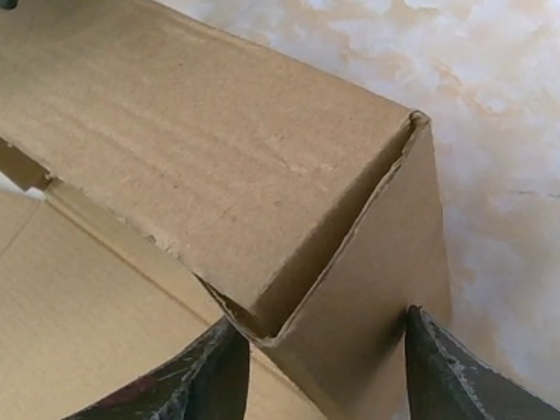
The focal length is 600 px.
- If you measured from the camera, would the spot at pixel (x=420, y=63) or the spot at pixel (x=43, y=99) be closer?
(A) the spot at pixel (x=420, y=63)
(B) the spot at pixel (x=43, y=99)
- (B) the spot at pixel (x=43, y=99)
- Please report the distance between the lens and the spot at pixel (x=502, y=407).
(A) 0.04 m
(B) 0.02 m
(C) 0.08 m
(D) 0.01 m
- (C) 0.08 m
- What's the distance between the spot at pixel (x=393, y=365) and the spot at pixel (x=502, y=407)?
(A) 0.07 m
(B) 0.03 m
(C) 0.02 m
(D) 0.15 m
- (A) 0.07 m
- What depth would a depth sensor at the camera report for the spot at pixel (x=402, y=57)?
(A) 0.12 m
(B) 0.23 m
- (B) 0.23 m
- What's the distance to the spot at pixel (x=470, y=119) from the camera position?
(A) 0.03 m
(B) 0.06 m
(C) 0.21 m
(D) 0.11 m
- (C) 0.21 m
